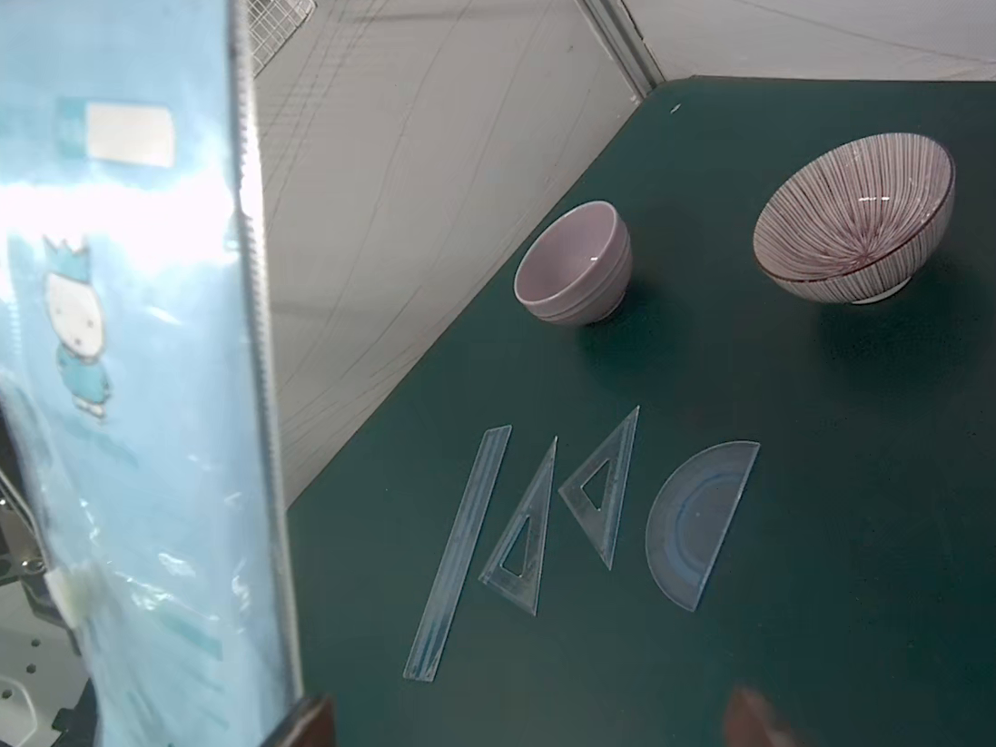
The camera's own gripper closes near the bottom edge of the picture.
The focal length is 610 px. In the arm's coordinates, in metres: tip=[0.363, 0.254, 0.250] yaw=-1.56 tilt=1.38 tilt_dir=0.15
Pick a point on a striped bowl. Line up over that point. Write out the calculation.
Striped bowl: at (855, 222)
Spot straight below the gripper: below the picture
Gap right in the picture ≈ 0.128 m
Gap up in the picture ≈ 0.337 m
Picture right, in the arm's axes = (cos(yaw), sin(yaw)) = (cos(-1.56), sin(-1.56)) = (0.011, -1.000)
Picture up, in the arm's axes = (-sin(yaw), cos(yaw)) = (1.000, 0.011)
Move = gap right · picture right + gap up · picture up = 0.128 · (0.011, -1.000) + 0.337 · (1.000, 0.011) = (0.338, -0.124) m
Target = tip + move = (0.363, 0.254) + (0.338, -0.124) = (0.701, 0.130) m
Length of the move = √(0.338² + (-0.124)²) = 0.360 m
Lined up already (within 0.02 m)? 0.360 ≥ 0.02, so no
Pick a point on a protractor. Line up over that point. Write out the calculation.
Protractor: at (703, 524)
Spot straight below the gripper: below the picture
Gap right in the picture ≈ -0.030 m
Gap up in the picture ≈ 0.197 m
Picture right, in the arm's axes = (cos(yaw), sin(yaw)) = (cos(-1.56), sin(-1.56)) = (0.011, -1.000)
Picture up, in the arm's axes = (-sin(yaw), cos(yaw)) = (1.000, 0.011)
Move = gap right · picture right + gap up · picture up = -0.030 · (0.011, -1.000) + 0.197 · (1.000, 0.011) = (0.197, 0.032) m
Target = tip + move = (0.363, 0.254) + (0.197, 0.032) = (0.560, 0.286) m
Length of the move = √(0.197² + 0.032²) = 0.200 m
Lined up already (within 0.02 m)? 0.200 ≥ 0.02, so no
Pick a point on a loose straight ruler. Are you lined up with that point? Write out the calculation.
Loose straight ruler: at (458, 551)
Spot straight below the gripper: below the picture
Gap right in the picture ≈ -0.234 m
Gap up in the picture ≈ 0.264 m
Picture right, in the arm's axes = (cos(yaw), sin(yaw)) = (cos(-1.56), sin(-1.56)) = (0.011, -1.000)
Picture up, in the arm's axes = (-sin(yaw), cos(yaw)) = (1.000, 0.011)
Move = gap right · picture right + gap up · picture up = -0.234 · (0.011, -1.000) + 0.264 · (1.000, 0.011) = (0.261, 0.237) m
Target = tip + move = (0.363, 0.254) + (0.261, 0.237) = (0.624, 0.491) m
Length of the move = √(0.261² + 0.237²) = 0.353 m
Lined up (within 0.02 m)? 0.353 ≥ 0.02, so no
